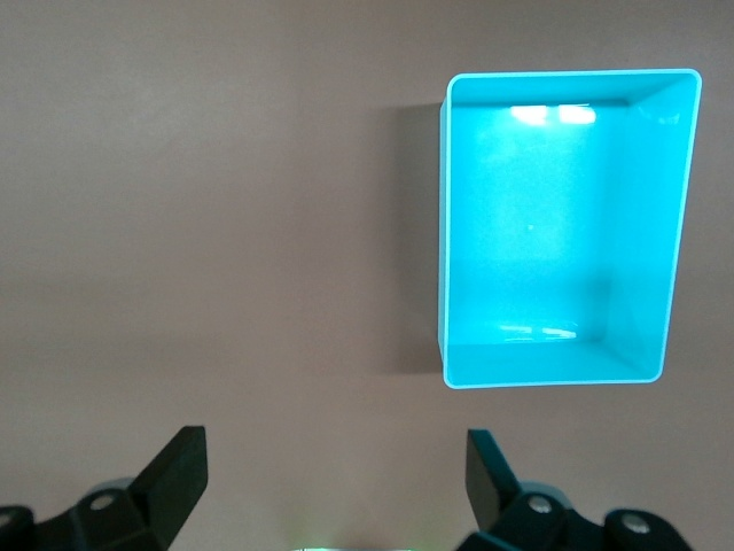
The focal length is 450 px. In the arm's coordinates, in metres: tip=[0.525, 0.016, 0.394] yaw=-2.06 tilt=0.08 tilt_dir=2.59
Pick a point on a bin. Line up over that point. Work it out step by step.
Bin: pixel (562, 78)
Going straight down, the gripper lands at: (359, 261)
Gap right in the image ~ 0.200 m
Gap up in the image ~ 0.193 m
Image right, in the arm's axes = (cos(yaw), sin(yaw)) = (cos(-2.06), sin(-2.06)) = (-0.470, -0.883)
Image up, in the arm's axes = (-sin(yaw), cos(yaw)) = (0.883, -0.470)
Move = gap right * image right + gap up * image up = 0.200 * (-0.470, -0.883) + 0.193 * (0.883, -0.470) = (0.076, -0.267) m
New position = tip + move = (0.525, 0.016) + (0.076, -0.267) = (0.601, -0.251) m
Distance to move = sqrt(0.076**2 + (-0.267)**2) = 0.278 m
Lined up already (within 0.02 m)? 0.278 >= 0.02, so no
